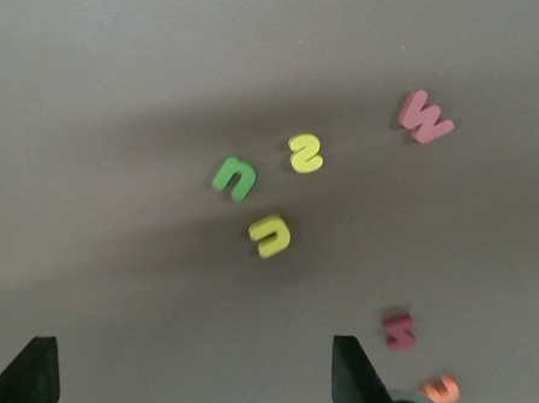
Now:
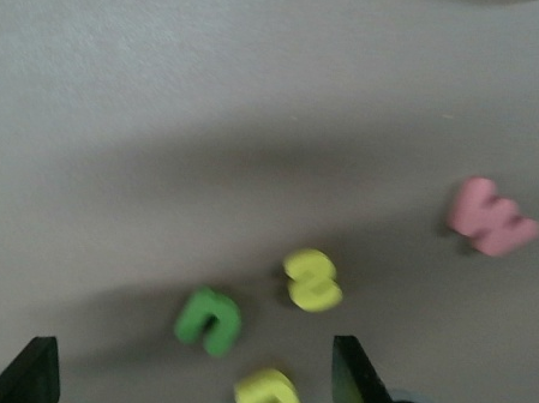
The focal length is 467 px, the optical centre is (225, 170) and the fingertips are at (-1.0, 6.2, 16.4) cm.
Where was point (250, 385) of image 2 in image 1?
[260, 224]
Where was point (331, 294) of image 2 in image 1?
[317, 162]
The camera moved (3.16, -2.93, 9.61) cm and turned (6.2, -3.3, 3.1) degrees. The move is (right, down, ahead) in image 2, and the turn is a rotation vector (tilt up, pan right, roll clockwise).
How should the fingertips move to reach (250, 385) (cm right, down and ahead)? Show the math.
Same point in image 1: (260, 224)
Lens distortion: small
With the camera's turn undone = (260, 224) rotated by (-6.2, 3.3, -3.1) degrees = (292, 274)
Parallax in y = 274 − 385 = -111 px
Pixels from centre = 274 − 170 = 104 px
Depth = (focal length × move down − pixels from centre × move ahead) ÷ parallax = (467 × (-2.93) − 104 × 9.61) ÷ (-111) = (-1368.31 − 999.44) ÷ (-111) = -2367.75 ÷ (-111) = 21.3 cm
Right of the camera = (x − centre x) × depth ÷ focal length = (250 − 225) × 21.3 ÷ 467 = 1.1 cm
Down from the camera = (y − centre y) × depth ÷ focal length = (385 − 170) × 21.3 ÷ 467 = 9.8 cm
From the fingertips = (right, down, depth) − fingertips = (1.1, 9.8, 21.3) − (-1.0, 6.2, 16.4) = (2.1, 3.6, 4.9) cm
Between the fingers? no
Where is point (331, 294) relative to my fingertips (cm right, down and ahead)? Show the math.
Same point in image 1: (317, 162)
Lens distortion: small
With the camera's turn undone = (317, 162) rotated by (-6.2, 3.3, -3.1) degrees = (346, 207)
Parallax in y = 207 − 294 = -87 px
Pixels from centre = 207 − 170 = 37 px
Depth = (focal length × move down − pixels from centre × move ahead) ÷ parallax = (467 × (-2.93) − 37 × 9.61) ÷ (-87) = (-1368.31 − 355.57) ÷ (-87) = -1723.88 ÷ (-87) = 19.8 cm
Right of the camera = (x − centre x) × depth ÷ focal length = (331 − 225) × 19.8 ÷ 467 = 4.5 cm
Down from the camera = (y − centre y) × depth ÷ focal length = (294 − 170) × 19.8 ÷ 467 = 5.3 cm
From the fingertips = (right, down, depth) − fingertips = (4.5, 5.3, 19.8) − (-1.0, 6.2, 16.4) = (5.5, -0.9, 3.4) cm
Between the fingers? no
